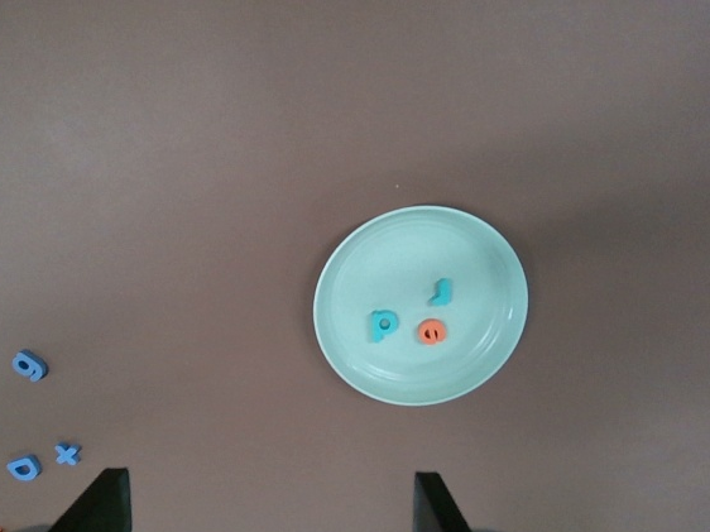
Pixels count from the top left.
Q1. What's the actual width across the blue plate?
A1. About 0.197 m.

Q2. What's the range from the camera to the blue plate?
A2. It's 0.461 m away.

